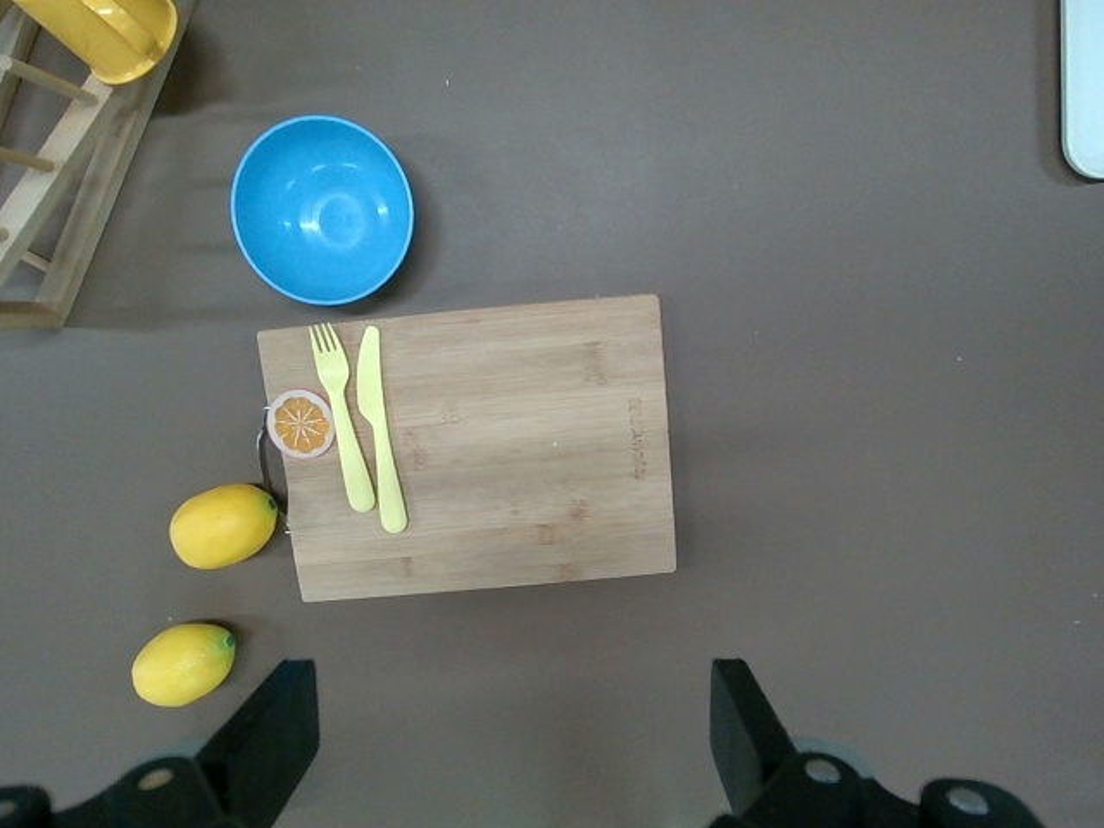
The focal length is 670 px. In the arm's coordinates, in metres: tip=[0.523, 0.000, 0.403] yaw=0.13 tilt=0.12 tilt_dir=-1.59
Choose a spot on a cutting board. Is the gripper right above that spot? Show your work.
Cutting board: at (502, 449)
Spot straight below the gripper: (553, 399)
Error right in the picture ≈ -0.043 m
Error up in the picture ≈ -0.042 m
Picture right, in the arm's axes = (cos(yaw), sin(yaw)) = (cos(0.13), sin(0.13)) = (0.992, 0.130)
Picture up, in the arm's axes = (-sin(yaw), cos(yaw)) = (-0.130, 0.992)
Move = error right * picture right + error up * picture up = -0.043 * (0.992, 0.130) + (-0.042) * (-0.130, 0.992) = (-0.037, -0.047) m
New position = tip + move = (0.523, 0.000) + (-0.037, -0.047) = (0.486, -0.047) m
Distance to move = sqrt((-0.037)^2 + (-0.047)^2) = 0.060 m
Lined up (within 0.02 m)? 0.060 >= 0.02, so no
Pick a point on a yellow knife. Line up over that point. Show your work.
Yellow knife: at (385, 432)
Spot straight below the gripper: (553, 399)
Error right in the picture ≈ -0.140 m
Error up in the picture ≈ -0.025 m
Picture right, in the arm's axes = (cos(yaw), sin(yaw)) = (cos(0.13), sin(0.13)) = (0.992, 0.130)
Picture up, in the arm's axes = (-sin(yaw), cos(yaw)) = (-0.130, 0.992)
Move = error right * picture right + error up * picture up = -0.140 * (0.992, 0.130) + (-0.025) * (-0.130, 0.992) = (-0.136, -0.043) m
New position = tip + move = (0.523, 0.000) + (-0.136, -0.043) = (0.387, -0.043) m
Distance to move = sqrt((-0.136)^2 + (-0.043)^2) = 0.143 m
Lined up before the move (within 0.02 m)? 0.143 >= 0.02, so no
